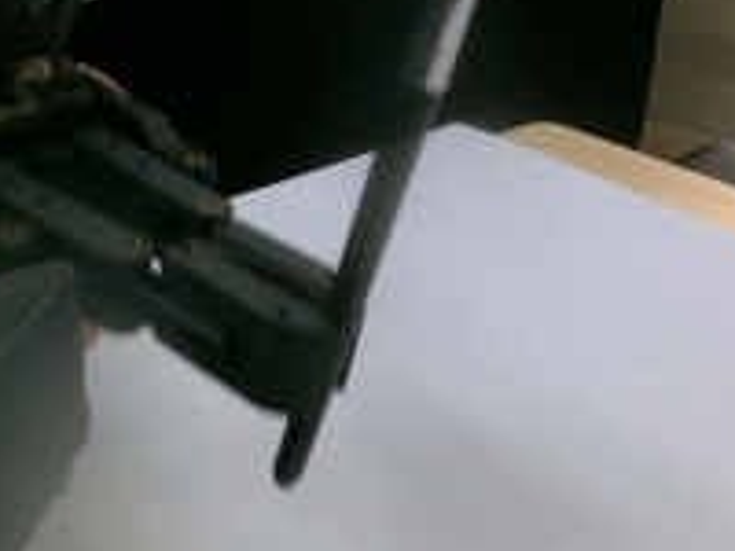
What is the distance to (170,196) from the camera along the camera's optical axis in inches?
7.07

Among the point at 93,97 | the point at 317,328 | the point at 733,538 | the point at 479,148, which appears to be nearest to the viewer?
the point at 317,328

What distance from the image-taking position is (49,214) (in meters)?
0.161

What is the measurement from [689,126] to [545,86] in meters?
0.486

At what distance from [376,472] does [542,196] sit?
0.277 meters

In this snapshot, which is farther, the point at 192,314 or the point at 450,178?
the point at 450,178

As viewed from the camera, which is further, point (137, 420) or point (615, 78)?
point (615, 78)

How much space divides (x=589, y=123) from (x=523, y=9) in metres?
0.241

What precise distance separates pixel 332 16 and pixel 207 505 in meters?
0.998

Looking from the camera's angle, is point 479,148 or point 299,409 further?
point 479,148

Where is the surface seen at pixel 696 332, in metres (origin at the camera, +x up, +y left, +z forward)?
(-0.029, -0.168, 0.405)

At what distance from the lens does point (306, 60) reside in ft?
3.928

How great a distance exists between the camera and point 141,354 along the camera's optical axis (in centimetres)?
42.8

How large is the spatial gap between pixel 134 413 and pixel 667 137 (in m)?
1.906

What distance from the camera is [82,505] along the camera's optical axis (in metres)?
0.340

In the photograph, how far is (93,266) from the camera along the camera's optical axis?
155 mm

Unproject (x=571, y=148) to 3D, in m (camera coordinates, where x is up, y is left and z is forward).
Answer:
(0.109, -0.176, 0.679)

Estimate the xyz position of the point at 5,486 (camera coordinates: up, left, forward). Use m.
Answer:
(-0.020, 0.034, 0.077)

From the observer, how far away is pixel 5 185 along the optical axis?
16.4cm

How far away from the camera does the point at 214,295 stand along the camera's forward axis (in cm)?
15.3

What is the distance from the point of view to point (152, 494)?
1.124ft

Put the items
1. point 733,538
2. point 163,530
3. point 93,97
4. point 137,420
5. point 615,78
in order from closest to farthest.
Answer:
1. point 93,97
2. point 733,538
3. point 163,530
4. point 137,420
5. point 615,78

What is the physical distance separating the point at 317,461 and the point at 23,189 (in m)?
0.216
